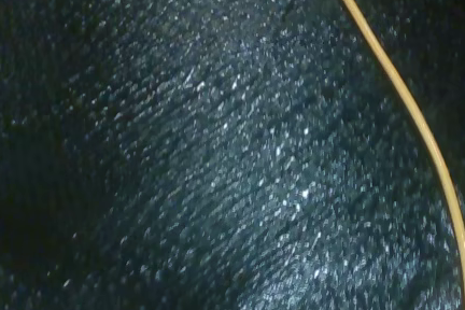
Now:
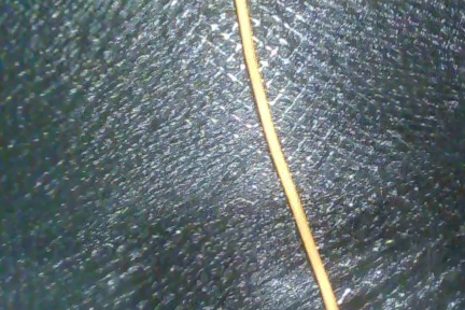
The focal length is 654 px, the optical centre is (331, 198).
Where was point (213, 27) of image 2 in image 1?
out of view
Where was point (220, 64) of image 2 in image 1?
out of view
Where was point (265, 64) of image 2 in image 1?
out of view
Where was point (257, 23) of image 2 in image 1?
out of view
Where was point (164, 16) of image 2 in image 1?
out of view
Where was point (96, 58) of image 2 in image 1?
out of view
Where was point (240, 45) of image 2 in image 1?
out of view
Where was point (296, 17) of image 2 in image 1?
out of view
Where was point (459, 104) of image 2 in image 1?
out of view
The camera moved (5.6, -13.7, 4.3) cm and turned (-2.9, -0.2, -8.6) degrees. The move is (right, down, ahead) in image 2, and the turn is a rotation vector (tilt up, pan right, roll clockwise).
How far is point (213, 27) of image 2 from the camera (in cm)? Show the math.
Same point in image 1: out of view, so can't triangulate
Depth by eye: about 38.2 cm
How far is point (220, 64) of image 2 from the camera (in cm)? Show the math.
Same point in image 1: out of view, so can't triangulate
Depth by eye: about 37.9 cm
